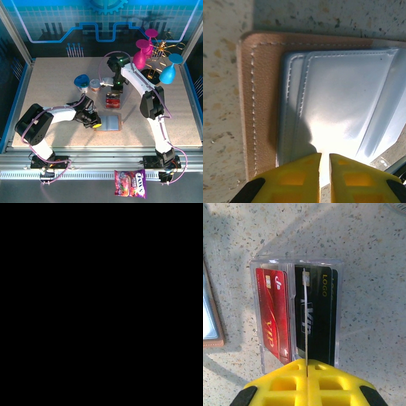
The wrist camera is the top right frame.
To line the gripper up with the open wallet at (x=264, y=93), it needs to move 2 centimeters to the left.
